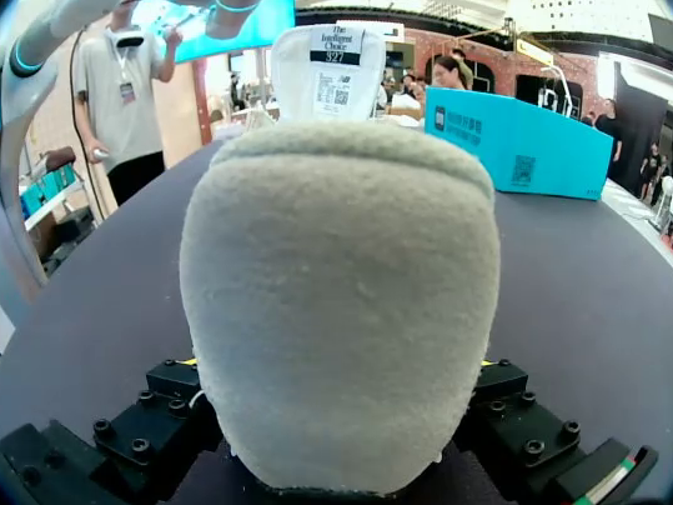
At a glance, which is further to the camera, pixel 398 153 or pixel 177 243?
pixel 177 243

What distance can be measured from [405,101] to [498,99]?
347.7cm

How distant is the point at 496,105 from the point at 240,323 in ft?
1.363

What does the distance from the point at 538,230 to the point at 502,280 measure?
12.7cm

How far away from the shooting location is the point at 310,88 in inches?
5.71

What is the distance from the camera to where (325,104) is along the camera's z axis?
15.2cm

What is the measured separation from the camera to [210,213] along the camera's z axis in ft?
0.149

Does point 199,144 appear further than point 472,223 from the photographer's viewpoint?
Yes

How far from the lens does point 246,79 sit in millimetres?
3594

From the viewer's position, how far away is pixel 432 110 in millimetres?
519

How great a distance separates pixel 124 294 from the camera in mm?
179

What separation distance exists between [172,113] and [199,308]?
429.0 cm

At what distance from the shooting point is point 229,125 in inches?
75.42

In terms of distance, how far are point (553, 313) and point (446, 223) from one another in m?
0.185

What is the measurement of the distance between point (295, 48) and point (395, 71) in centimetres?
652.0

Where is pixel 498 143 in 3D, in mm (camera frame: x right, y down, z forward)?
(236, -159, 306)

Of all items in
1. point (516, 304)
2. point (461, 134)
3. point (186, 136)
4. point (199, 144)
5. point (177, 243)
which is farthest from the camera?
point (199, 144)

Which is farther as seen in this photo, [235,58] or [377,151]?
[235,58]

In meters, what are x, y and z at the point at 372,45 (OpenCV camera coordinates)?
(0.020, -0.115, 0.113)

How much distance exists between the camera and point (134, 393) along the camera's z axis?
0.354 ft

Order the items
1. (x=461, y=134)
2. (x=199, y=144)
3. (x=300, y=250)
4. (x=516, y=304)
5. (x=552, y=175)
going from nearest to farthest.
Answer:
(x=300, y=250) < (x=516, y=304) < (x=552, y=175) < (x=461, y=134) < (x=199, y=144)

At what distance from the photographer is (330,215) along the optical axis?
0.043 metres

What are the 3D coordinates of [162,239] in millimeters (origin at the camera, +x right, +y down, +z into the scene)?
(-198, -15, 253)
